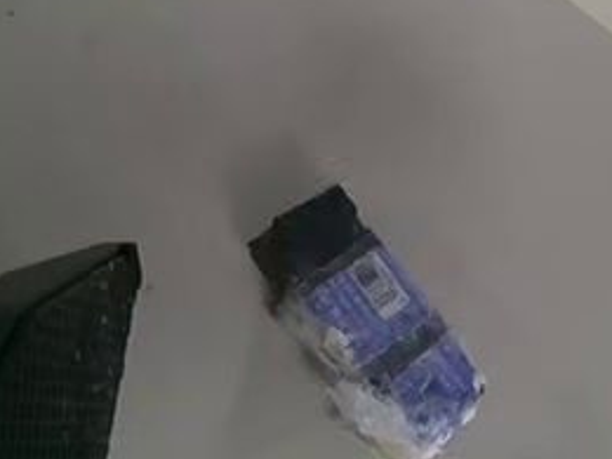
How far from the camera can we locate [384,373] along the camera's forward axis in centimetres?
15.4

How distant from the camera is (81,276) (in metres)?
0.088

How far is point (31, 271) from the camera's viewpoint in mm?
91

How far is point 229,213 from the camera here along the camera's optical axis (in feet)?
0.594

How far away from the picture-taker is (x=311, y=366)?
0.564ft

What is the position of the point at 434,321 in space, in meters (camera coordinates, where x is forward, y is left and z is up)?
(0.160, -0.022, -0.016)

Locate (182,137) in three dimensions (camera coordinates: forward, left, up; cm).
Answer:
(18.4, 2.4, 1.8)

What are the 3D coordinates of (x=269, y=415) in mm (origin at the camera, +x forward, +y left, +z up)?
(168, 6, -33)

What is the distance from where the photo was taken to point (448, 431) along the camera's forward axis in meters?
0.155

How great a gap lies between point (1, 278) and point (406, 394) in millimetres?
82

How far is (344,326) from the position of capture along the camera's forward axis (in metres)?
0.155

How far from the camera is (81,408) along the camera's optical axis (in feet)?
0.283

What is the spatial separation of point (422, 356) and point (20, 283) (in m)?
0.086

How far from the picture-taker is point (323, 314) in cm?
15.5
